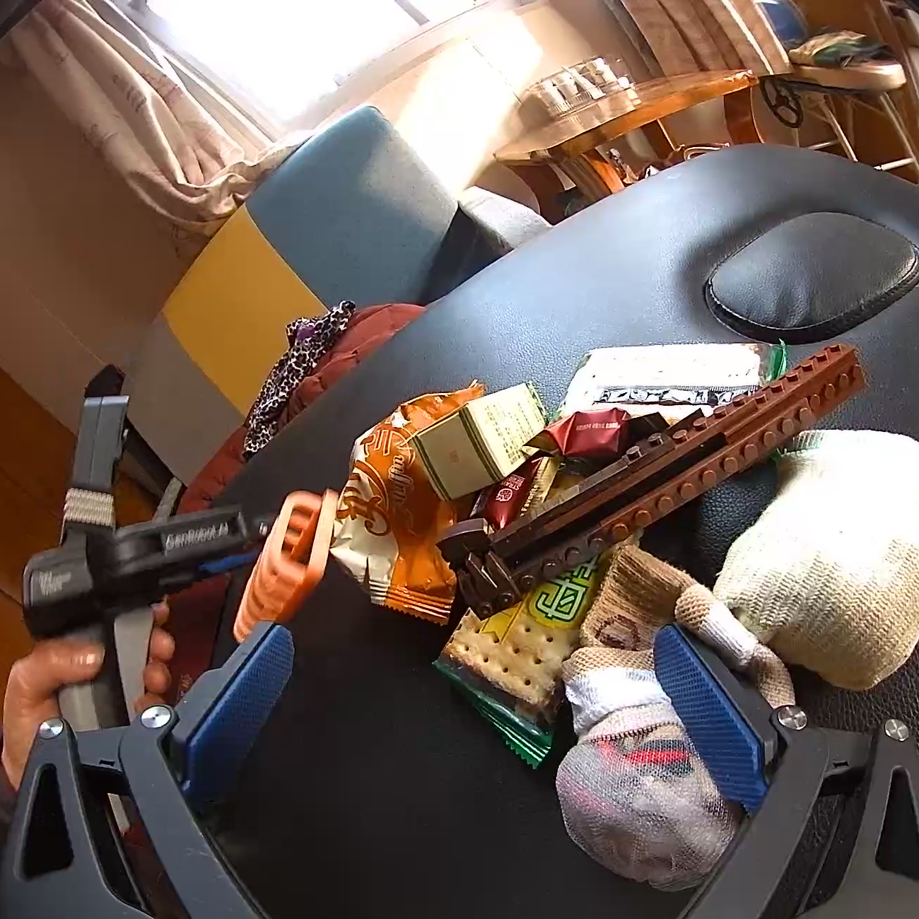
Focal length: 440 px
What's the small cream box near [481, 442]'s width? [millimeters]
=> Around 30 mm, I'd say.
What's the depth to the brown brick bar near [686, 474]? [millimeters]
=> 118 mm, roughly.
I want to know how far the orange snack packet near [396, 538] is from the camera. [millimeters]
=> 203 mm, roughly.
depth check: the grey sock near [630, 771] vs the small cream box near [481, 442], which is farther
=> The small cream box lies farther out.
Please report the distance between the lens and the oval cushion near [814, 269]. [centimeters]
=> Maybe 16 cm.
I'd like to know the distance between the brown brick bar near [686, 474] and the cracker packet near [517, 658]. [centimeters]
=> The distance is about 8 cm.
